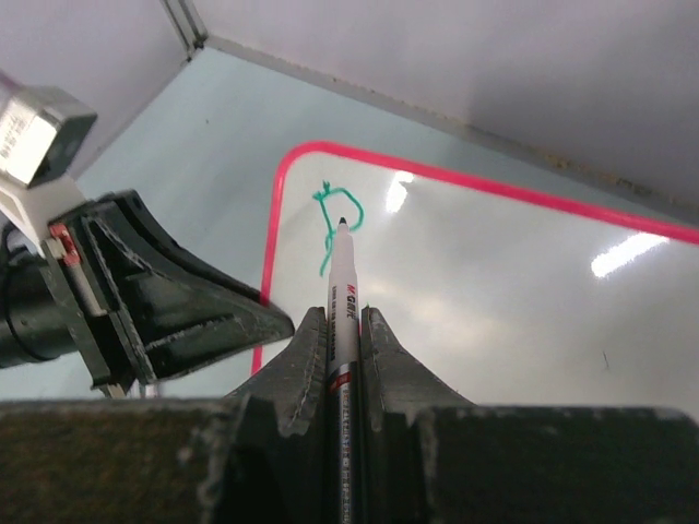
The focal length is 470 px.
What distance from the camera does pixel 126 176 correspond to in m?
0.58

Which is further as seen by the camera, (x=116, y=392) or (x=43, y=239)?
(x=116, y=392)

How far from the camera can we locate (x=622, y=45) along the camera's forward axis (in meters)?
0.39

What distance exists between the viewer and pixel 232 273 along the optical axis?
1.623 feet

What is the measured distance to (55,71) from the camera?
573 millimetres

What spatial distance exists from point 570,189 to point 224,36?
0.53 metres

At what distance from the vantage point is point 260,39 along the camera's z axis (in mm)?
646

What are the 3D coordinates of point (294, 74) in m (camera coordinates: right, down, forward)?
(-0.074, -0.251, 0.629)

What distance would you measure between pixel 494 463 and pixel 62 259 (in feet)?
0.80

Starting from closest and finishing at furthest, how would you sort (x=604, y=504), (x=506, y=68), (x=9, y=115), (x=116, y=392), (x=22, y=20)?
(x=604, y=504), (x=9, y=115), (x=116, y=392), (x=506, y=68), (x=22, y=20)

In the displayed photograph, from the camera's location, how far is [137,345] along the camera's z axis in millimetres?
241

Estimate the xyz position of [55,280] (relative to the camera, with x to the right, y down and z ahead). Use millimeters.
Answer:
(-142, 9, 224)

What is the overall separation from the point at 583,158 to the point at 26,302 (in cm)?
51.3

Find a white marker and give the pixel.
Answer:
[339,296]

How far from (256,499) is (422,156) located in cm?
52.9

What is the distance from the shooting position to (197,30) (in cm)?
69.7

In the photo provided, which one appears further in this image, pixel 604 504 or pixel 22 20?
pixel 22 20

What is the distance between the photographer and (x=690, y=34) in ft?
1.15
